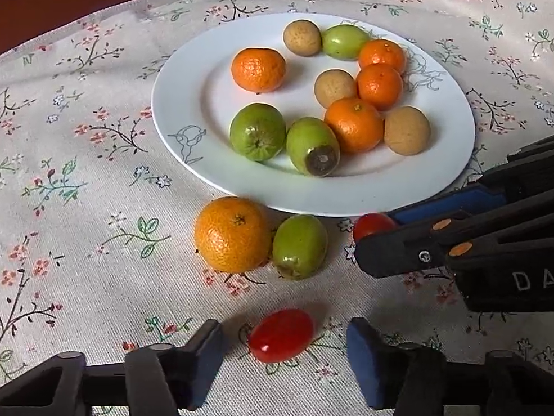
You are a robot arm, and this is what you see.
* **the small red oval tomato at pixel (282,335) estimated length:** 3 centimetres.
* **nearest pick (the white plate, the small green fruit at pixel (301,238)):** The small green fruit.
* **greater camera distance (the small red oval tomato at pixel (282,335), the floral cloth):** The floral cloth.
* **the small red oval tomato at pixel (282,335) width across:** 2 centimetres.
